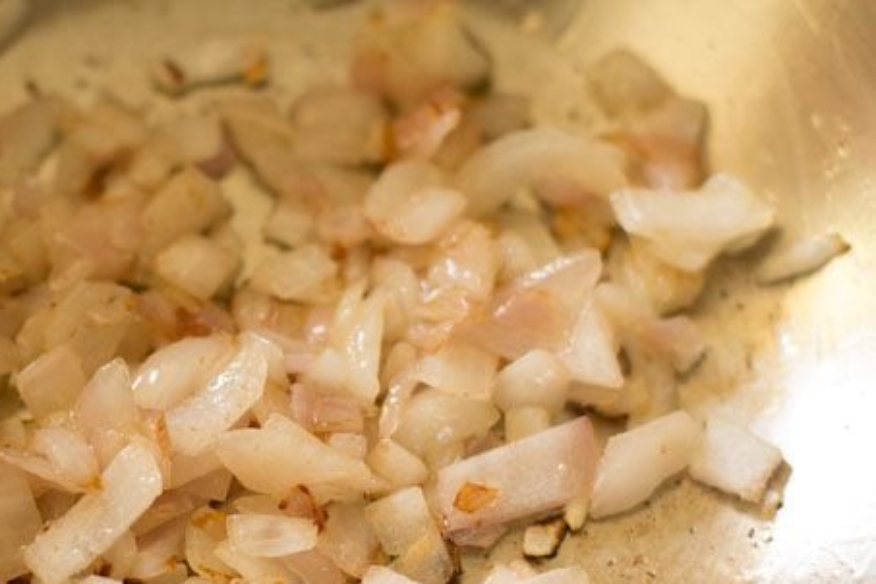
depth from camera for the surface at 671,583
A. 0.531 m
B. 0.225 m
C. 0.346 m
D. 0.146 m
B
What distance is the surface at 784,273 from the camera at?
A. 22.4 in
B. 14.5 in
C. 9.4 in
C
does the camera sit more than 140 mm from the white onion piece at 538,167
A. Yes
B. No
A
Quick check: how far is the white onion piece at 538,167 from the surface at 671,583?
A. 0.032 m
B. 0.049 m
B
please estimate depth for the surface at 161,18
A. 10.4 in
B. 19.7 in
A
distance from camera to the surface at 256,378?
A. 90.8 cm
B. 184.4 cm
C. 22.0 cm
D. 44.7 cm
C
